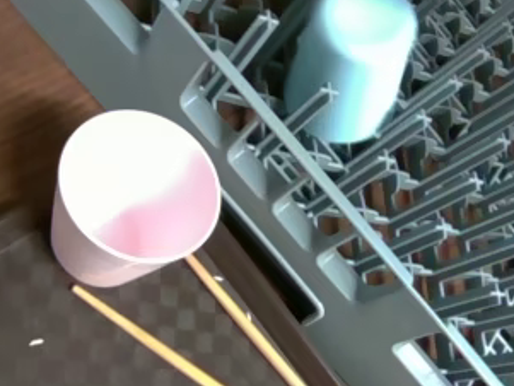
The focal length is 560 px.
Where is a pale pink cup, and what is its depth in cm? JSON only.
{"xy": [139, 190], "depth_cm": 30.5}
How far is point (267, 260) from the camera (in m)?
0.348
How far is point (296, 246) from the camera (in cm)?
32.5
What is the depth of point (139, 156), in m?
0.285
